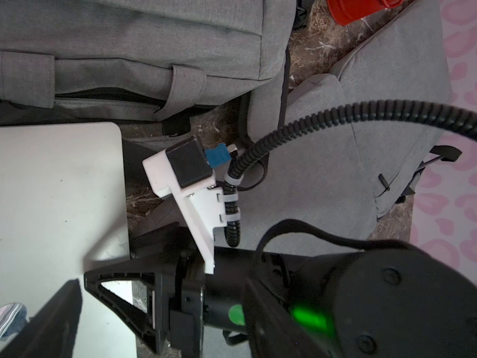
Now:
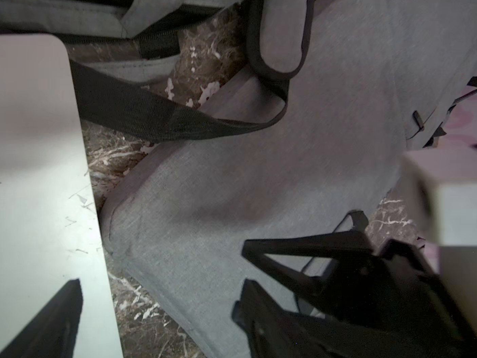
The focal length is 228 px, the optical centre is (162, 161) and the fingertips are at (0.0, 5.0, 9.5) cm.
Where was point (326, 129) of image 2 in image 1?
[301, 187]
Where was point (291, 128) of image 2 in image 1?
[272, 186]
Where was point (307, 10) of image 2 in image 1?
[281, 104]
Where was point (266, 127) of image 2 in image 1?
[253, 186]
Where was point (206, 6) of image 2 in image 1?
[209, 105]
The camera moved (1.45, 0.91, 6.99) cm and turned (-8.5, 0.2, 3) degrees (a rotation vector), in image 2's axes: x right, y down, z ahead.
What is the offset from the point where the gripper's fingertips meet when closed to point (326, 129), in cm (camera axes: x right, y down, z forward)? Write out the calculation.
Match in image 1: (301, 187)
Lens distortion: small
Without the rotation = (301, 187) rotated by (8.5, -0.2, -3) degrees = (300, 146)
Disparity in x = 300 − 326 = -26 px
Pixels from centre = 300 − 162 = 138 px
Depth = (focal length × move right − pixels from centre × move ahead) / disparity = (228 × 1.45 − 138 × 6.99) / (-26) = (330.6 − 964.62) / (-26) = -634.02 / (-26) = 24.4 cm
Right of the camera ≈ 17.5 cm
Down from the camera ≈ -3.2 cm
From the fingertips = (right, down, depth) − fingertips = (17.5, -3.2, 24.4) − (0.0, 5.0, 9.5) = (17.5, -8.2, 14.9) cm
Between the fingers? no
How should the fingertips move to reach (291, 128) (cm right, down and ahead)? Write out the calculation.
Match in image 1: (272, 186)
Lens distortion: small
Without the rotation = (272, 186) rotated by (8.5, -0.2, -3) degrees = (271, 146)
Disparity in x = 271 − 291 = -20 px
Pixels from centre = 271 − 162 = 109 px
Depth = (focal length × move right − pixels from centre × move ahead) / disparity = (228 × 1.45 − 109 × 6.99) / (-20) = (330.6 − 761.91) / (-20) = -431.31 / (-20) = 21.6 cm
Right of the camera ≈ 12.2 cm
Down from the camera ≈ -2.9 cm
From the fingertips = (right, down, depth) − fingertips = (12.2, -2.9, 21.6) − (0.0, 5.0, 9.5) = (12.2, -7.9, 12.1) cm
Between the fingers? no
